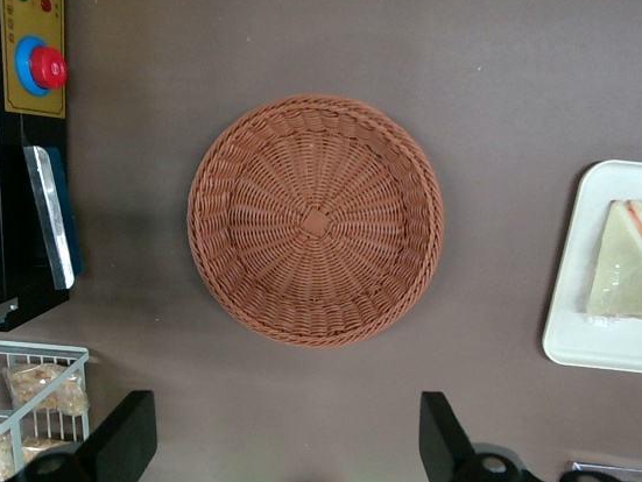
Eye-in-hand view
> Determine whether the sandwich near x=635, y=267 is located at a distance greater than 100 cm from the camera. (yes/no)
No.
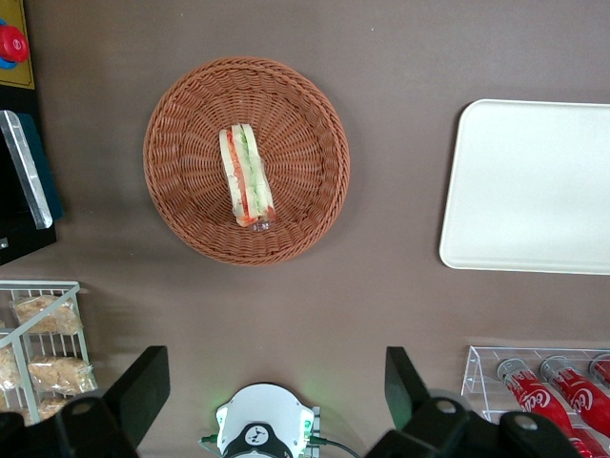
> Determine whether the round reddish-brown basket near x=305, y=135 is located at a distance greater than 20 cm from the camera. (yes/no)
Yes.
